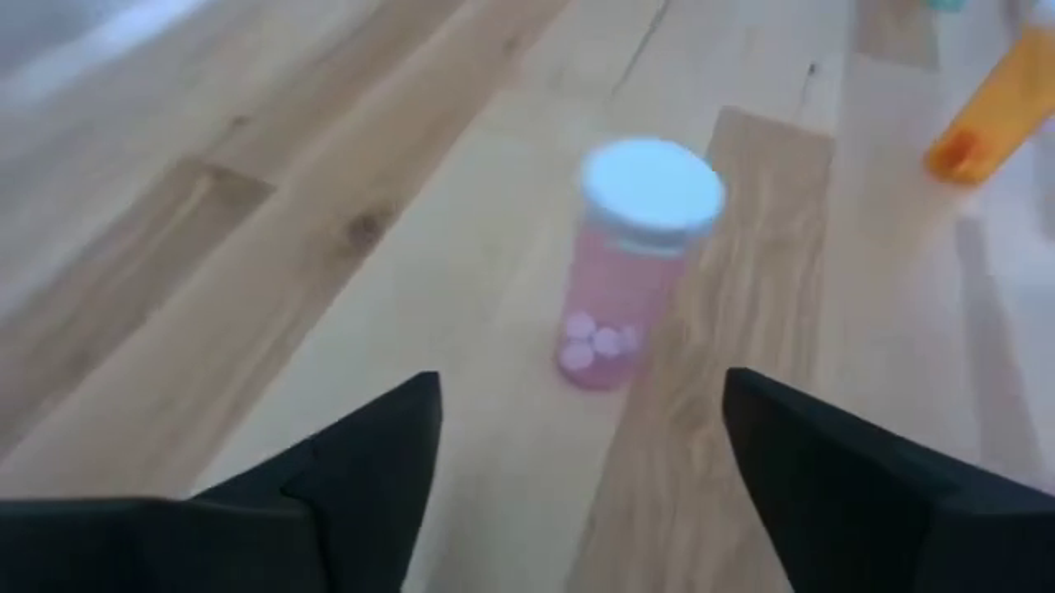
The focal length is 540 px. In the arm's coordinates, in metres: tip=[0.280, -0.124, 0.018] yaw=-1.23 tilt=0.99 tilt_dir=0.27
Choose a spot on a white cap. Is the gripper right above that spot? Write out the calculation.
White cap: at (653, 186)
Going straight down, the gripper lands at: (562, 447)
Error right in the picture ≈ 0.009 m
Error up in the picture ≈ 0.025 m
Picture right, in the arm's axes = (cos(yaw), sin(yaw)) = (cos(-1.23), sin(-1.23)) = (0.334, -0.942)
Picture up, in the arm's axes = (-sin(yaw), cos(yaw)) = (0.942, 0.334)
Move = error right × picture right + error up × picture up = 0.009 × (0.334, -0.942) + 0.025 × (0.942, 0.334) = (0.027, 0.000) m
Target = tip + move = (0.280, -0.124) + (0.027, 0.000) = (0.307, -0.124) m
Distance to move = √(0.027² + 0.000²) = 0.027 m
Lined up (within 0.02 m)? 0.027 ≥ 0.02, so no
